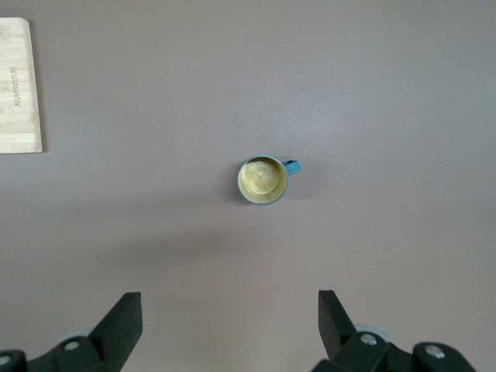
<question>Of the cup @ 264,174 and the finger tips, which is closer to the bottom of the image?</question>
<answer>the finger tips</answer>
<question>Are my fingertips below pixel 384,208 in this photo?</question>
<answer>yes</answer>
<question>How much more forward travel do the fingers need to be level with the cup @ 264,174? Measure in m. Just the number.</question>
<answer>0.418</answer>
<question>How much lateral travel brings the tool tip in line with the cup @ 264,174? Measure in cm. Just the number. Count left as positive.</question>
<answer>-4.3</answer>
